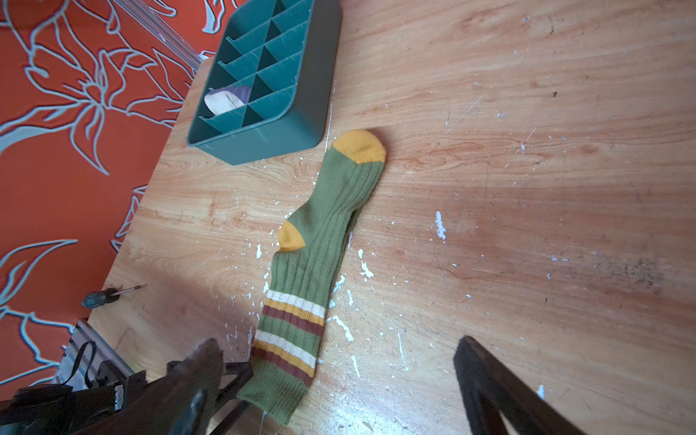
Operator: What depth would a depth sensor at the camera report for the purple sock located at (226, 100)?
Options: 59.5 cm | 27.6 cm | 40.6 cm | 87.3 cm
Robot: 40.6 cm
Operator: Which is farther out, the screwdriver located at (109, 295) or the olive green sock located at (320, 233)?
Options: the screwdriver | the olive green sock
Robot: the screwdriver
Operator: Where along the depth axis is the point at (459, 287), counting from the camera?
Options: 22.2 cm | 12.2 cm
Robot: 22.2 cm
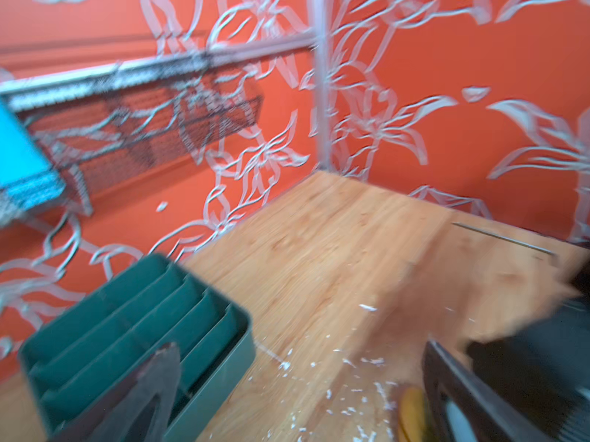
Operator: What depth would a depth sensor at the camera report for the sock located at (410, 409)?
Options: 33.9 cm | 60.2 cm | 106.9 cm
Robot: 33.9 cm
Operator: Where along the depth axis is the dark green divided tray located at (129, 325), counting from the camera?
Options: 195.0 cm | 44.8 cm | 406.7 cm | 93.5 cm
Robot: 44.8 cm
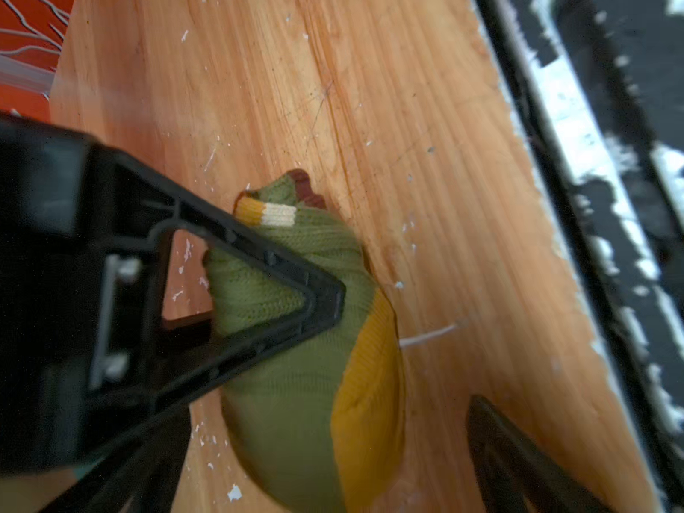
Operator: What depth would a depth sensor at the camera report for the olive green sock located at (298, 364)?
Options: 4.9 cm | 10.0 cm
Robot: 10.0 cm
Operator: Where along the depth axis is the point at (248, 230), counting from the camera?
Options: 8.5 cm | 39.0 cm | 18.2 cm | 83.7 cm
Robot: 8.5 cm
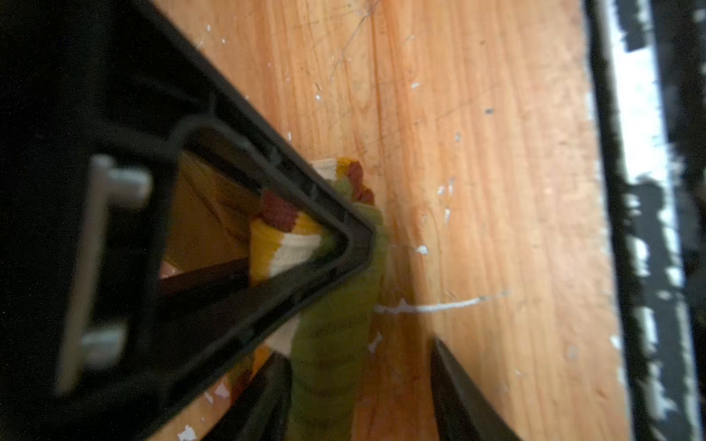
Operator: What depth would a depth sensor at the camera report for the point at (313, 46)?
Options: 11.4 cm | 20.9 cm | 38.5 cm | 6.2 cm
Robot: 11.4 cm
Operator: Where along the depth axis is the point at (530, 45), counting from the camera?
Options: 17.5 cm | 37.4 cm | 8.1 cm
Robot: 8.1 cm
